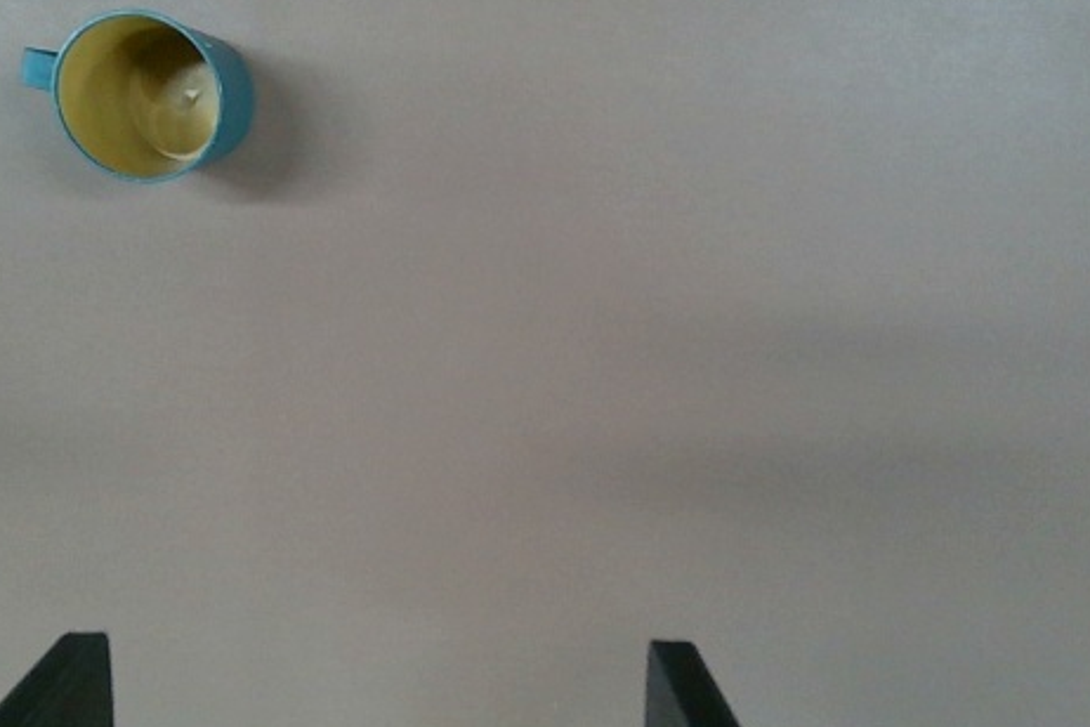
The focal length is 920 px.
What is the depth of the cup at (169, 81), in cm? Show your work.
True size ≈ 10.2 cm
Opposite edges: (64, 129), (236, 52)
Apparent size = √((236 − 64)² + (129 − 52)²) = 188 px
Depth = focal length × true size / apparent size = 920 × 10.2 / 188 = 49.9 cm
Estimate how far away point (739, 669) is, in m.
0.621
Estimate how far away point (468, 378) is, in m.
0.571
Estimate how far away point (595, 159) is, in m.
0.539
